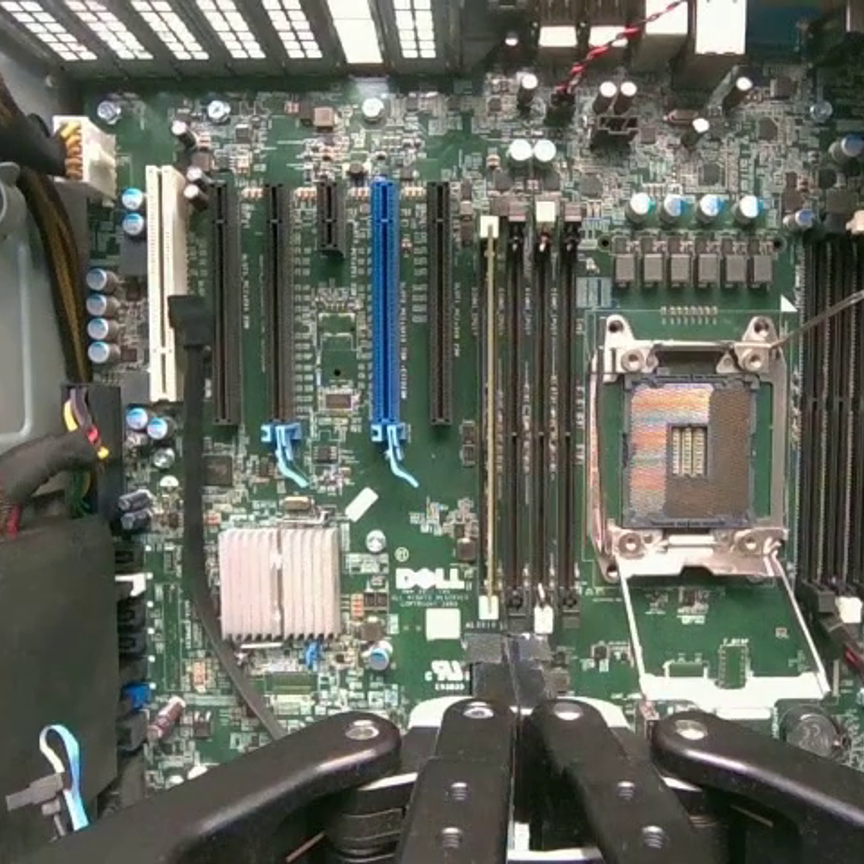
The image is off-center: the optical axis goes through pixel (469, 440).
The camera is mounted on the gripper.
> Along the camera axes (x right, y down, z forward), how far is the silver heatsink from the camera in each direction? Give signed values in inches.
(-2.9, 2.1, 10.7)
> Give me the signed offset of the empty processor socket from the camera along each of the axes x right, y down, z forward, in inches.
(3.3, 0.0, 10.8)
